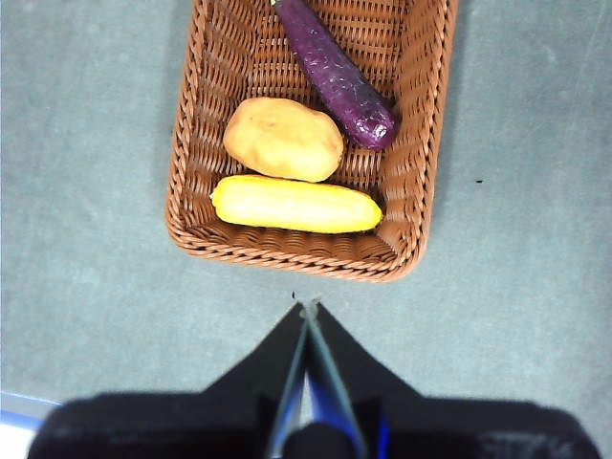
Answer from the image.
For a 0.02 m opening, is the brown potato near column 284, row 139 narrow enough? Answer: No.
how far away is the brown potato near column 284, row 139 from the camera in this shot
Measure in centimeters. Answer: 31 cm or so.
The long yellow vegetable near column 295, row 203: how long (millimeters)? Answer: It's about 133 mm long.
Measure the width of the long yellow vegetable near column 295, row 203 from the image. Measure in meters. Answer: Best guess: 0.04 m.
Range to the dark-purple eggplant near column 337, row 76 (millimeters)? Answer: It's 329 mm away.
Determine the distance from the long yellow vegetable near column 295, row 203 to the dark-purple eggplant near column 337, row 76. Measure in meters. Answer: They're about 0.10 m apart.
